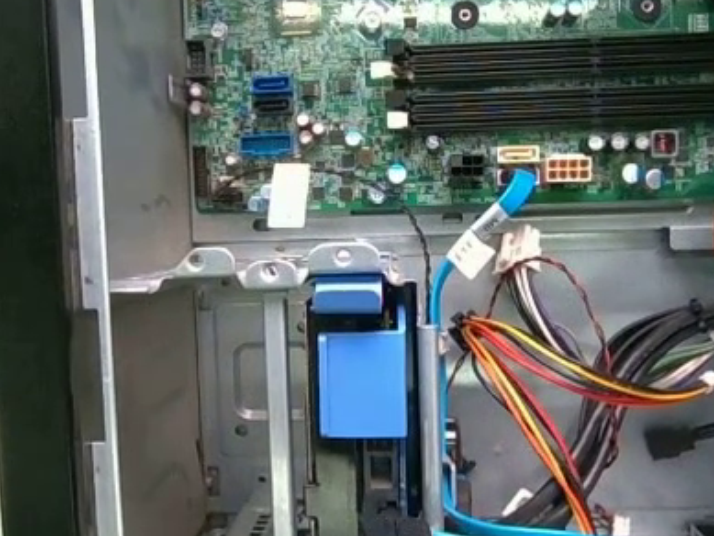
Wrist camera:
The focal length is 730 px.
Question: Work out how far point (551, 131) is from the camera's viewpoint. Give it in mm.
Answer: 305 mm.

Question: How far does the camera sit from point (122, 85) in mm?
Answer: 250 mm.

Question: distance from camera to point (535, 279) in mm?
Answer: 320 mm.

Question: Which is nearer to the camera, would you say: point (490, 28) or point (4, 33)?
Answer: Point (4, 33).

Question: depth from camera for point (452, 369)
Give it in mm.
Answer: 329 mm.

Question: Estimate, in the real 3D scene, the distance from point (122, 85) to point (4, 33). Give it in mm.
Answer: 91 mm.

